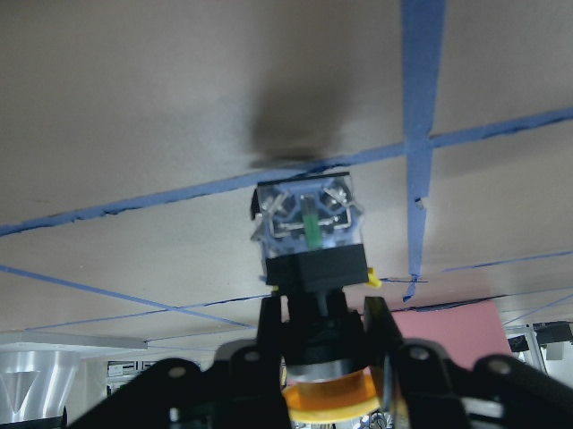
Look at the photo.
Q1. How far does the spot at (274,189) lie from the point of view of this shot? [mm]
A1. 142 millimeters

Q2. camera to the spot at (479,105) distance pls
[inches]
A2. 5.0 inches

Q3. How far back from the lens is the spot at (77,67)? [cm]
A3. 10.4 centimeters

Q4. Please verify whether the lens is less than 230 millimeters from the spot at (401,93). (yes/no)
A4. Yes

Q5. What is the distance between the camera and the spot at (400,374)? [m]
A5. 0.098 meters

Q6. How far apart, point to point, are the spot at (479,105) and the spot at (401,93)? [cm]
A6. 2.7 centimeters

